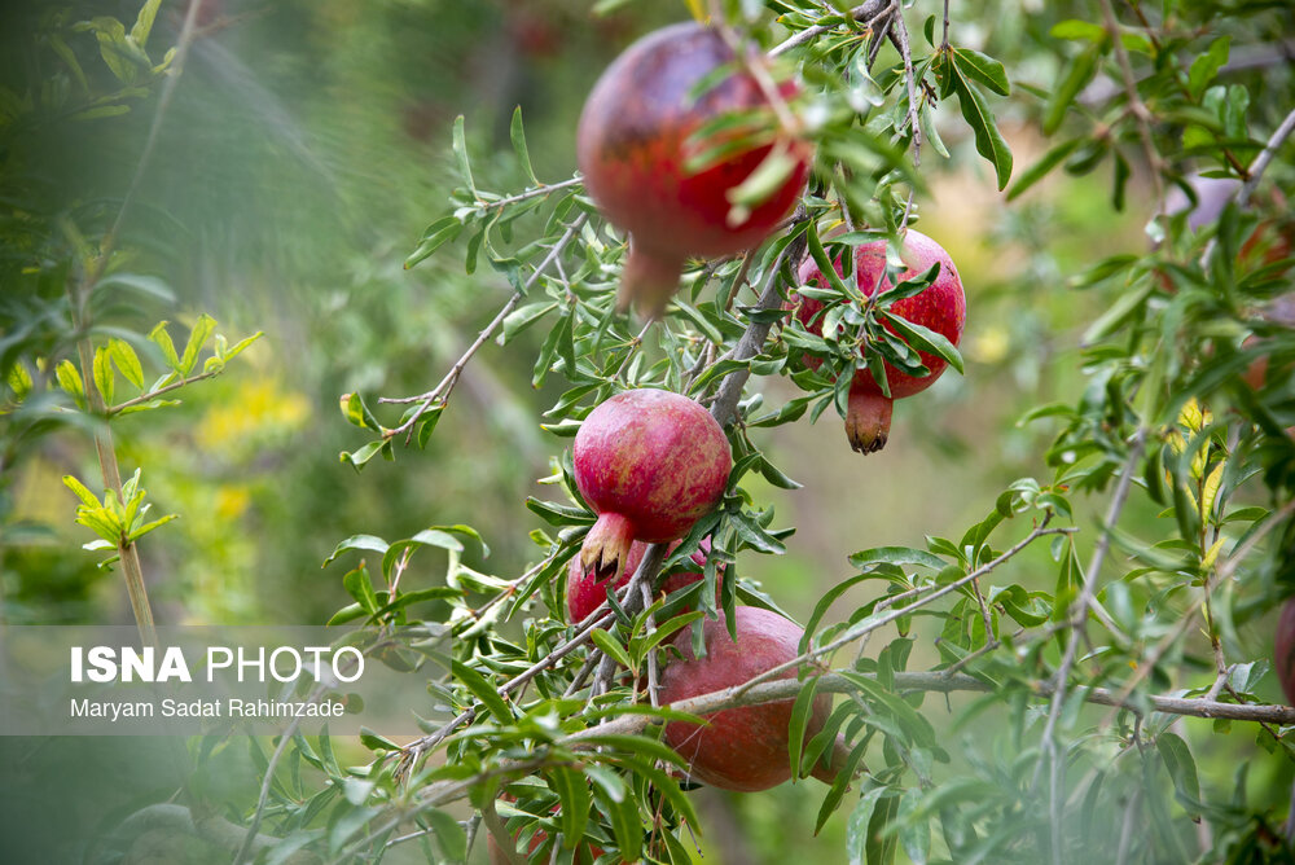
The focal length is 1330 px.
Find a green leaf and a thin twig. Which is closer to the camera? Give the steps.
Green leaf: pixel (984, 130), depth ≈ 63.2 cm
Thin twig: pixel (907, 607), depth ≈ 55.6 cm
Comparison: 55.6 < 63.2
Answer: thin twig
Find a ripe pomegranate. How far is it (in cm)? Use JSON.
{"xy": [659, 158], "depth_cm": 42.5}
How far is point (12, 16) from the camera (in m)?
0.621
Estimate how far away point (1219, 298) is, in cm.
45.3
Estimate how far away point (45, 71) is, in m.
0.637
